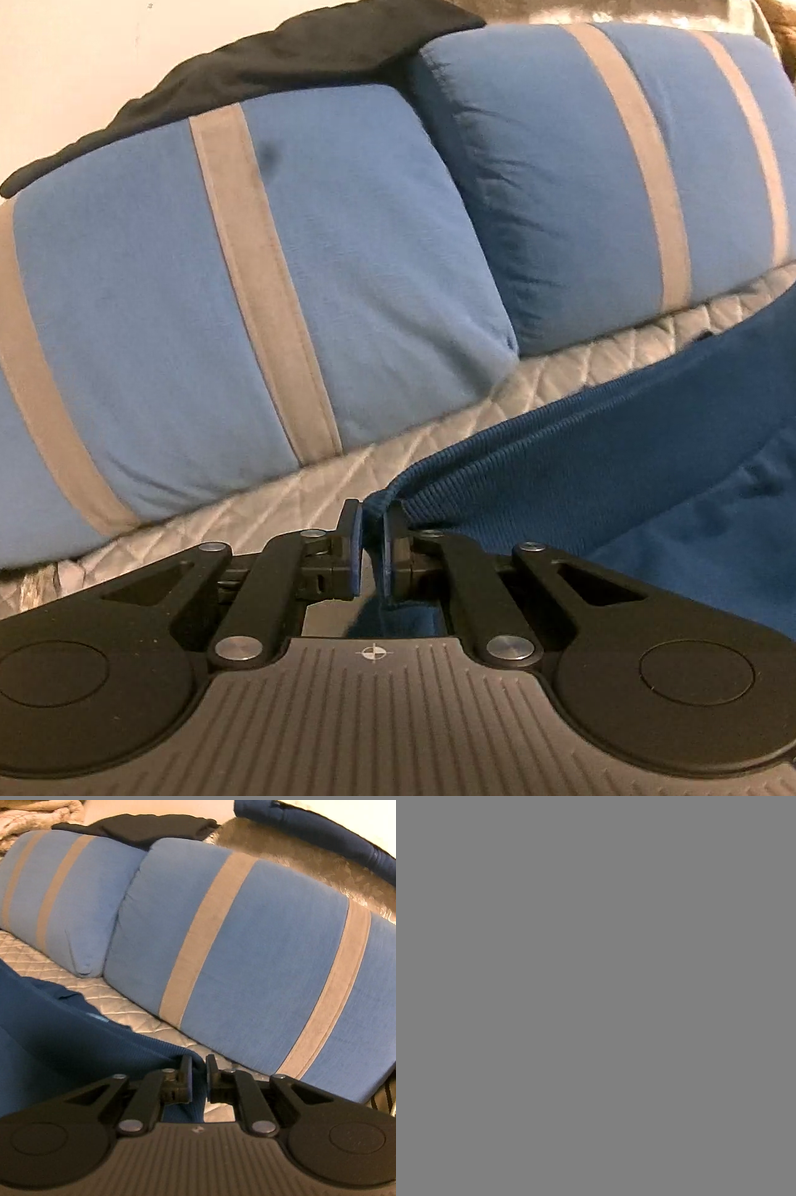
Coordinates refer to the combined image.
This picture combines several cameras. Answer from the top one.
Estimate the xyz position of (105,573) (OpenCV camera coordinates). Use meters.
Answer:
(-0.267, 0.161, 0.327)

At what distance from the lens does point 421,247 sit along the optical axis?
34.0cm

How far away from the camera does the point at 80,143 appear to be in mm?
285

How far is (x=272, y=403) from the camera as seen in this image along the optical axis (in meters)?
0.34

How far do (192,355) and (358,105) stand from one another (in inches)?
9.84

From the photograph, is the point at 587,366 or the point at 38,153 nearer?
the point at 587,366

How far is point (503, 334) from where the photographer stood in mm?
378

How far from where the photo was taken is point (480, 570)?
8.3 centimetres

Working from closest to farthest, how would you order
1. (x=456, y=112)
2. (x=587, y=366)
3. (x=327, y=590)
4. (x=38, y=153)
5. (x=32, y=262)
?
(x=327, y=590), (x=32, y=262), (x=456, y=112), (x=587, y=366), (x=38, y=153)

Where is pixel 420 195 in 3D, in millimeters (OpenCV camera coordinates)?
(20, -165, 340)

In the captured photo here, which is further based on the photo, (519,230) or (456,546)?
(519,230)

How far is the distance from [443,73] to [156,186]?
0.853ft

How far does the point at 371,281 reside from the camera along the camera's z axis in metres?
0.33

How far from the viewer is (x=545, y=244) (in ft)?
1.19

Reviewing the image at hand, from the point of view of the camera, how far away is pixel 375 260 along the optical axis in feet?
1.08

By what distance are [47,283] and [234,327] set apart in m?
0.16

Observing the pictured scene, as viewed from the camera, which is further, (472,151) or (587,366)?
(587,366)

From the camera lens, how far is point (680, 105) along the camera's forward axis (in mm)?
329

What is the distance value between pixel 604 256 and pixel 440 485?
1.066 feet

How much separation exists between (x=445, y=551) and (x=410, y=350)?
26.9 cm

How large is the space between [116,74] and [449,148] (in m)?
0.55

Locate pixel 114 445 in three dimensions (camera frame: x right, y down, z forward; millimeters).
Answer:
(-222, 37, 301)

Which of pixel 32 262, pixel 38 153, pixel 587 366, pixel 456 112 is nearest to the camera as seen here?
pixel 32 262
